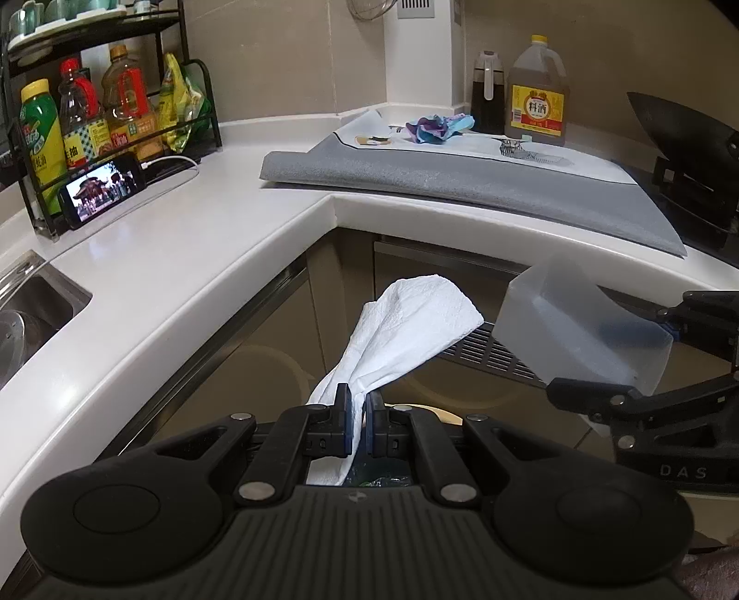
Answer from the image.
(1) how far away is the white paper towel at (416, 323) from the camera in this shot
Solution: 172 mm
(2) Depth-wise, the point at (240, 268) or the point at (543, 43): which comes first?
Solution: the point at (240, 268)
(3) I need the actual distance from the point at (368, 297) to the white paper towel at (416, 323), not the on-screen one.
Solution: 289 mm
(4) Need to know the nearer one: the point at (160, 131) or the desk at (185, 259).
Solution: the desk at (185, 259)
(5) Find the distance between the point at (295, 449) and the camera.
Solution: 76 mm
